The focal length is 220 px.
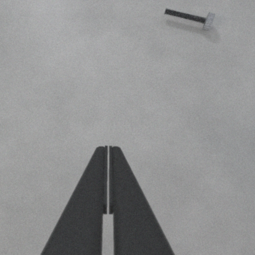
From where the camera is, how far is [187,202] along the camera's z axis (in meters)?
0.16

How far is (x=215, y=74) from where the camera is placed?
195 mm

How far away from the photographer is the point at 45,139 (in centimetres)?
17.2

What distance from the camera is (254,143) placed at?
0.18 meters

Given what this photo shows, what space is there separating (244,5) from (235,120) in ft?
0.40

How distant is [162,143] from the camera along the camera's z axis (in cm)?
17.4

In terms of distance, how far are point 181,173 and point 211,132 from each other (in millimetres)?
41

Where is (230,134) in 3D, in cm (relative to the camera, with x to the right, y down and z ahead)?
(8.0, 0.6, 17.8)

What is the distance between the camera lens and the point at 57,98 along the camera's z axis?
0.18 metres

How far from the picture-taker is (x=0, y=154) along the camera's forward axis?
0.548 ft

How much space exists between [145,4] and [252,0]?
4.09 inches

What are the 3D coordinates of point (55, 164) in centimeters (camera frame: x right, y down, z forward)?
(-5.6, 2.9, 16.6)

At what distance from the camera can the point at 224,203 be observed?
0.531 ft

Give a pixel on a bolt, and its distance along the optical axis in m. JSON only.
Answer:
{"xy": [200, 19], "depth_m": 0.202}
